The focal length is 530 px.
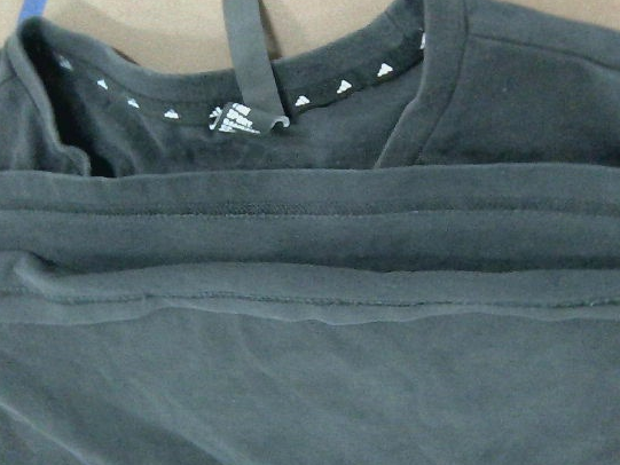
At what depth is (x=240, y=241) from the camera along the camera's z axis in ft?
0.748

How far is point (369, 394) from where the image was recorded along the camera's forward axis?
23.3cm

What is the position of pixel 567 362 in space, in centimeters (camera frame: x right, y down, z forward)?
(10.5, 5.3, 21.3)

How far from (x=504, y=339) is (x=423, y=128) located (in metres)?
0.093

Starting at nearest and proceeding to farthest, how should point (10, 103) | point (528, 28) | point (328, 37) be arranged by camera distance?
point (528, 28) < point (328, 37) < point (10, 103)

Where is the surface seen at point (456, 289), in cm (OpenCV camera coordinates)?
(5.6, 2.2, 20.2)

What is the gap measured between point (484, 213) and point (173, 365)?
155 millimetres

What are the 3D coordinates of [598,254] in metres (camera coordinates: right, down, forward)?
(0.112, 0.009, 0.202)

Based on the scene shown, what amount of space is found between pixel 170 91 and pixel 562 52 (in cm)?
16.2

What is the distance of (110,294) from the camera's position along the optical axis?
0.768ft

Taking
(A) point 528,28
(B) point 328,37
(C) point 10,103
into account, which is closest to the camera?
(A) point 528,28

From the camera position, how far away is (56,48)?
9.54 inches

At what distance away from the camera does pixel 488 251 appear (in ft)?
0.684

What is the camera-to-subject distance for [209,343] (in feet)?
0.790

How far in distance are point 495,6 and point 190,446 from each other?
240 millimetres

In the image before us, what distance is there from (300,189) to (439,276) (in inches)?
2.60

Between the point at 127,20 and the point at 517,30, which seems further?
the point at 127,20

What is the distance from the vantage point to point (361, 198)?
8.44 inches

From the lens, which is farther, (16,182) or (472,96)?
(16,182)

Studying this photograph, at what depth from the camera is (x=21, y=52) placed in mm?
238

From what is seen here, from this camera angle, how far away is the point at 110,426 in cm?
26.8

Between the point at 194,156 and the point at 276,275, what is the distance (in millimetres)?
73

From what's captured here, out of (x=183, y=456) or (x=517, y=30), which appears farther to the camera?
(x=183, y=456)
